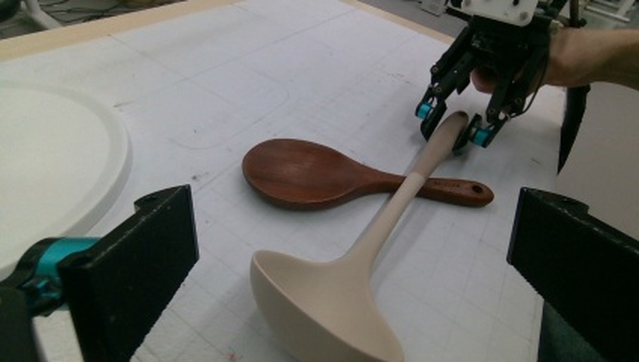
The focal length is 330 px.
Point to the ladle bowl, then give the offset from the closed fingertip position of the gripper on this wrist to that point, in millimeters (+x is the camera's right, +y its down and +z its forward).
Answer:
(332, 300), offset (-2, 62, 74)

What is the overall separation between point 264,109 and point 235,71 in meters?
0.08

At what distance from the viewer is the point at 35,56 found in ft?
1.08

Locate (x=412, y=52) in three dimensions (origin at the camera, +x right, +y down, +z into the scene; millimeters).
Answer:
(143, -199, 505)

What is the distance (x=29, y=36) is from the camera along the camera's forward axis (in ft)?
1.21

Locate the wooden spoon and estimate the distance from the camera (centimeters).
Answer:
(302, 174), 26.8 centimeters

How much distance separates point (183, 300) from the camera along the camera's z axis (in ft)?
0.62

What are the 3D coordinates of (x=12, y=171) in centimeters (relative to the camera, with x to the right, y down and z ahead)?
(-20.6, -0.6, 21.8)

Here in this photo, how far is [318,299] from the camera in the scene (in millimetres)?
186

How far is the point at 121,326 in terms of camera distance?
62mm

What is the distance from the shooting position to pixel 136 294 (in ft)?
0.22

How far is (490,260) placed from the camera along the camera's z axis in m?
0.25

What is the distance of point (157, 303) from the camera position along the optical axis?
7.3cm

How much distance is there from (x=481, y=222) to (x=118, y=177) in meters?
0.28

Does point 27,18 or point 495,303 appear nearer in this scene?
point 495,303

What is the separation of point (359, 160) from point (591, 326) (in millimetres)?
240

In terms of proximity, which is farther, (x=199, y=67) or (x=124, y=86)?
(x=199, y=67)

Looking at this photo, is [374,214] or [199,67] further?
[199,67]

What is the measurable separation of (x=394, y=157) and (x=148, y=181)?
0.21 metres
